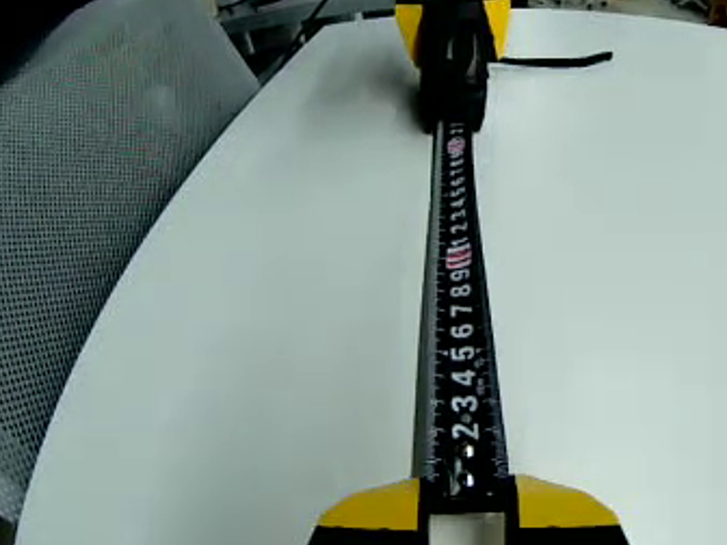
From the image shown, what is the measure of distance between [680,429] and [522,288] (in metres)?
0.086

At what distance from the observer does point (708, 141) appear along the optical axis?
0.240 meters

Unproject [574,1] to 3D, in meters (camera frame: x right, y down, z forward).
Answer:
(1.789, -2.526, 3.335)

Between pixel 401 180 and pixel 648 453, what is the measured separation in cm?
18.9

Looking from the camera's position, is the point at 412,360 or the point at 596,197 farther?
the point at 596,197

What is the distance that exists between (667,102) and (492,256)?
9.49 inches

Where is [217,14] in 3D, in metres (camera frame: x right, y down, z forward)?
(-0.477, -0.747, 1.166)

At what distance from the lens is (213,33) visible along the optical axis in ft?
1.309

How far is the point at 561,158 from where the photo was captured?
0.246 meters

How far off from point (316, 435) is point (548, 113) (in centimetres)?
26.5

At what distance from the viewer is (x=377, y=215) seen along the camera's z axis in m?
0.235

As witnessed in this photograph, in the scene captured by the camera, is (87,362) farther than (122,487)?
Yes

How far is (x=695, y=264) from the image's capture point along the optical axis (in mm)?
167

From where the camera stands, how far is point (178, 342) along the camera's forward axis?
0.642 ft

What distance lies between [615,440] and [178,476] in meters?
0.153

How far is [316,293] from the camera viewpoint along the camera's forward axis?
0.661ft

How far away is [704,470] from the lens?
10.7cm

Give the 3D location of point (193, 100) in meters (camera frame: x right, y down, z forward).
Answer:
(-0.160, -0.150, 0.374)

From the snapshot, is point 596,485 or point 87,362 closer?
point 596,485

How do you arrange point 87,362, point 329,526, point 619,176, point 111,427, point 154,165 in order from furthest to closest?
point 154,165 → point 619,176 → point 87,362 → point 111,427 → point 329,526

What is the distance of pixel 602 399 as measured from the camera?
0.448 feet

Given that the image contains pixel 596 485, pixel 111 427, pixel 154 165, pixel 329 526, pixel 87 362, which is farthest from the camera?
pixel 154 165

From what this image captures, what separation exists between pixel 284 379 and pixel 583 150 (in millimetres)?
216
